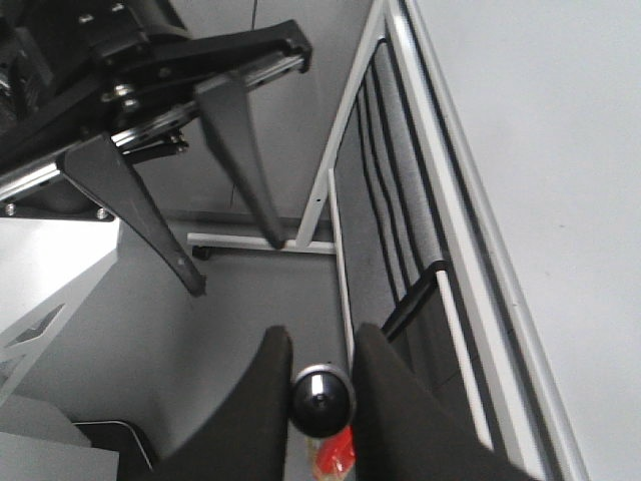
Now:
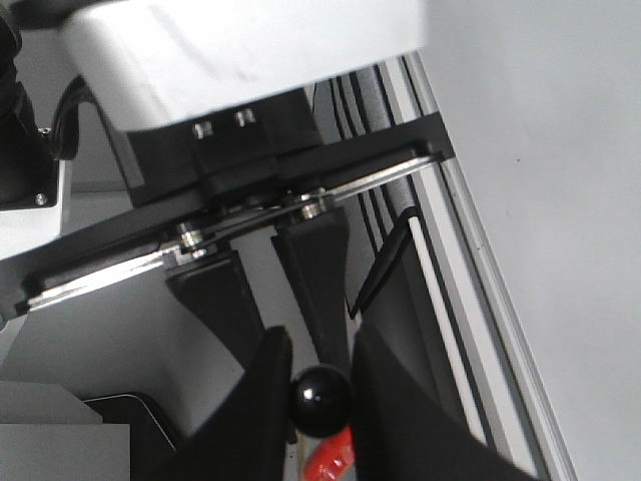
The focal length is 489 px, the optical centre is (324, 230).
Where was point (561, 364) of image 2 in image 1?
[595, 424]
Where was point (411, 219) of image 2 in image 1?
[438, 273]
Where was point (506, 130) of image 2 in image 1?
[551, 197]
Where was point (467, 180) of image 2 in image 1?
[505, 239]
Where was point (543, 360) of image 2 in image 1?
[576, 419]
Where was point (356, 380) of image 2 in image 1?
on the gripper
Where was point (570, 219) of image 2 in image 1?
[613, 286]
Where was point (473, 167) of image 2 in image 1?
[513, 228]
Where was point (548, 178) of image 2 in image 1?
[592, 245]
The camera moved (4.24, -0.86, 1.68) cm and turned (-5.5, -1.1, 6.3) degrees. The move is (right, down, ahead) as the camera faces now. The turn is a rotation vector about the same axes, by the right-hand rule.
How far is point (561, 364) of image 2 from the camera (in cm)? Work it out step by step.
In image 1: (595, 424)
Lens distortion: small
Without the rotation = (595, 424) rotated by (5.5, 1.1, -6.3) degrees = (616, 343)
Shift in x = 616 − 561 = 55 px
Pixels from centre = 616 − 324 = 292 px
Depth = (focal length × move right − pixels from centre × move ahead) / shift = (489 × 4.24 − 292 × 1.68) / 55 = (2073.36 − 490.56) / 55 = 1582.8 / 55 = 28.8 cm
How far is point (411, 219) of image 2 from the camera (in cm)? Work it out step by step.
In image 1: (438, 273)
Lens distortion: small
Without the rotation = (438, 273) rotated by (5.5, 1.1, -6.3) degrees = (449, 213)
Shift in x = 449 − 411 = 38 px
Pixels from centre = 449 − 324 = 125 px
Depth = (focal length × move right − pixels from centre × move ahead) / shift = (489 × 4.24 − 125 × 1.68) / 38 = (2073.36 − 210) / 38 = 1863.36 / 38 = 49.0 cm
